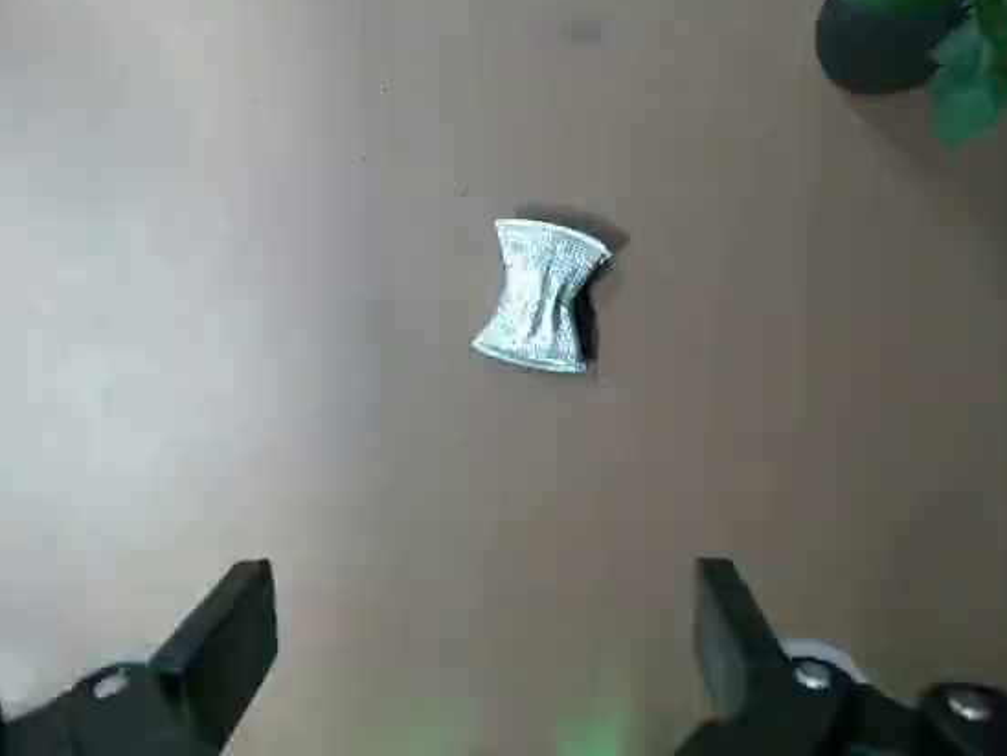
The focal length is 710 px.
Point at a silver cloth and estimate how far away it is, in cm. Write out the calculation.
Position in the image: (550, 260)
Opposite edges: (528, 367), (556, 226)
Size in the image = √((556 − 528)² + (367 − 226)²) = 144 px
Physical size ≈ 11.8 cm
Distance = focal length × physical size ÷ size in the image = 710 × 11.8 ÷ 144 = 58.2 cm
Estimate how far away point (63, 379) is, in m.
0.610
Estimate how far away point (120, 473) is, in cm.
62.5
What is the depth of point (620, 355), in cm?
59.7
